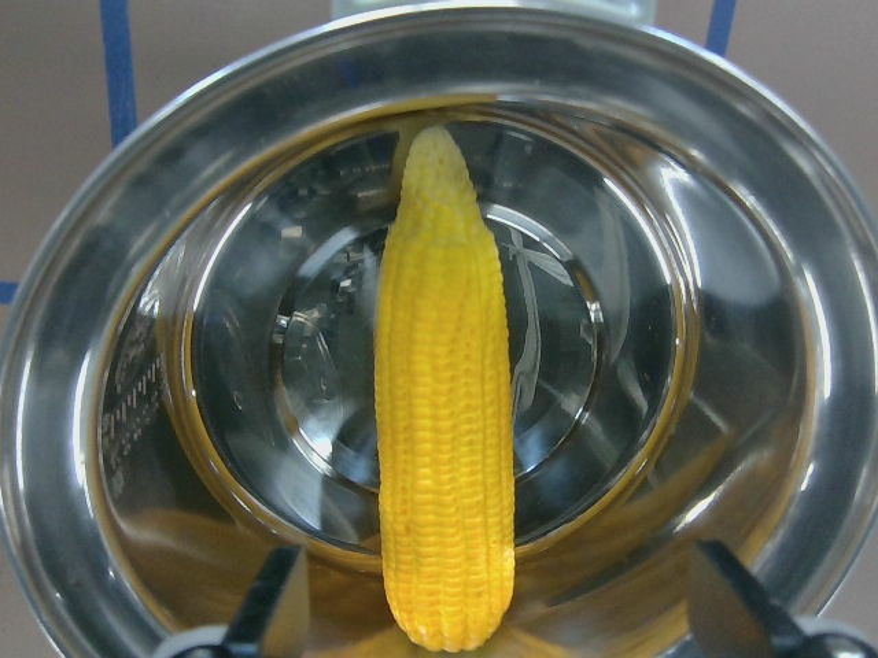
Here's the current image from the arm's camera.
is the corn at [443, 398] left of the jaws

Yes

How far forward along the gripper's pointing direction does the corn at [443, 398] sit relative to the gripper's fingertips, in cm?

The corn at [443, 398] is 4.6 centimeters ahead.

